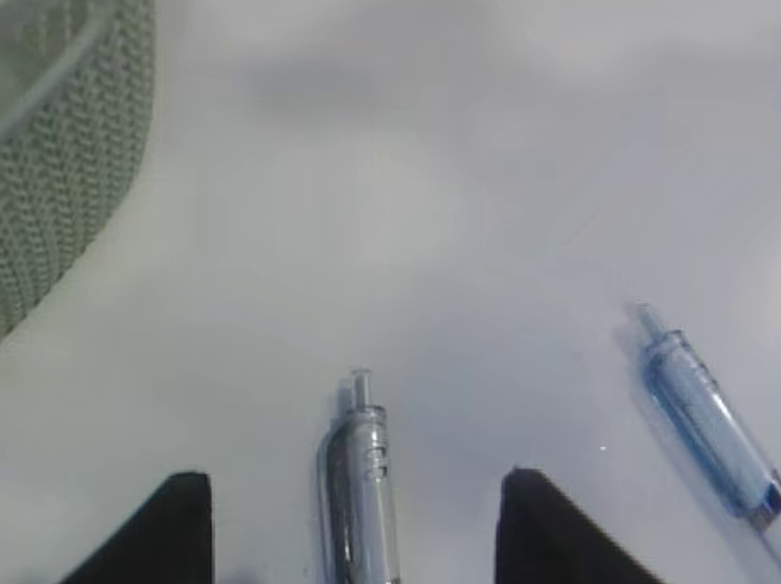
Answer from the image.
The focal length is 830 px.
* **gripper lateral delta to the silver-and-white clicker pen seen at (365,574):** right: 0.1 in
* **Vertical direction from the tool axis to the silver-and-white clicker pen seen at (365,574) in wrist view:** down
